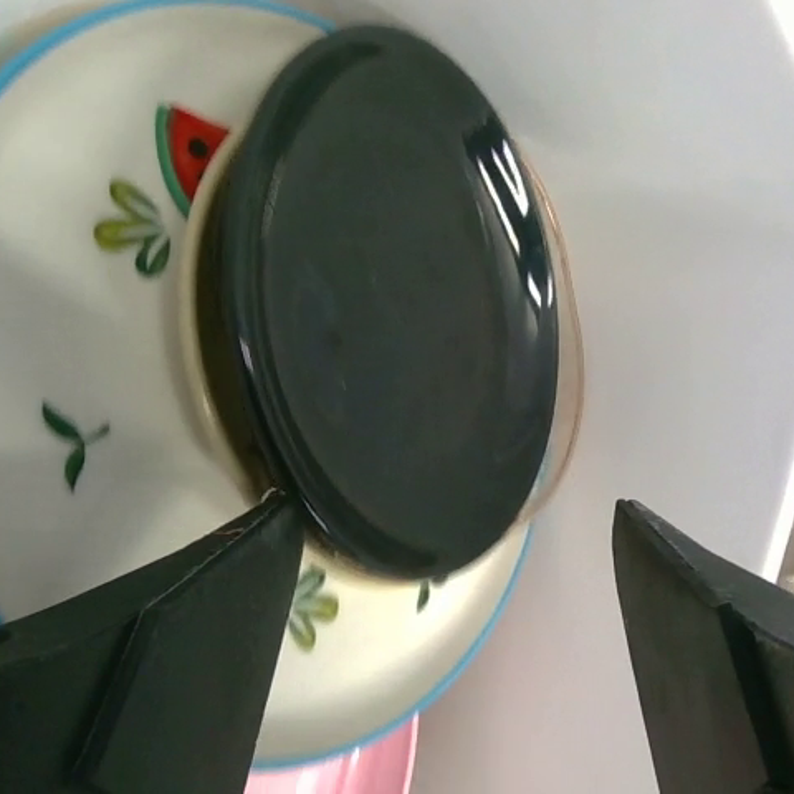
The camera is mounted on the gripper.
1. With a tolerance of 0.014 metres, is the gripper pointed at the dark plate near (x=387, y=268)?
no
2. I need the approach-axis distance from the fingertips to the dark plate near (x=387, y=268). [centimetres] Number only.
5.9
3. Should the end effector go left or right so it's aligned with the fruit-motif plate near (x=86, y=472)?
left
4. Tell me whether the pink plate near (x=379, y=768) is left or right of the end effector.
left
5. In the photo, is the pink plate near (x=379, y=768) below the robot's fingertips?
yes
